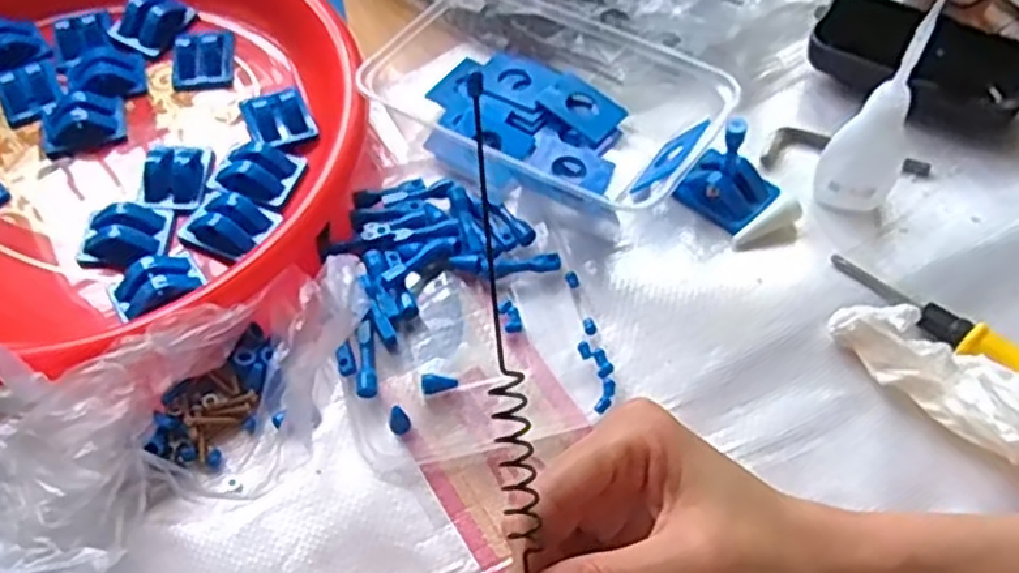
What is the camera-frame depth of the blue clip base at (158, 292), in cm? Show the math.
Edges: (113, 304), (196, 263)
Actual size across the line of sight ~ 4.4 cm
Size in the image = sqrt((196 - 113)**2 + (304 - 263)**2) = 93 px
Focal length ~ 880 px
Distance = focal length * actual size / size in the image = 880 * 4.4 / 93 = 41.6 cm
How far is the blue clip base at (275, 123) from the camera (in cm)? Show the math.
Edges: (248, 135), (310, 112)
Actual size across the line of sight ~ 3.5 cm
Size in the image = sqrt((310 - 248)**2 + (135 - 112)**2) = 66 px
Distance = focal length * actual size / size in the image = 880 * 3.5 / 66 = 46.7 cm
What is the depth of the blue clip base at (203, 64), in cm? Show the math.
Edges: (171, 61), (235, 61)
Actual size across the line of sight ~ 3.6 cm
Size in the image = 235 - 171 = 64 px
Distance = focal length * actual size / size in the image = 880 * 3.6 / 64 = 49.5 cm
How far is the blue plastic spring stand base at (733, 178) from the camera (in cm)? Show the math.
Edges: (746, 123), (678, 201)
Actual size across the line of sight ~ 4.9 cm
Size in the image = sqrt((746 - 678)**2 + (201 - 123)**2) = 103 px
Distance = focal length * actual size / size in the image = 880 * 4.9 / 103 = 41.9 cm
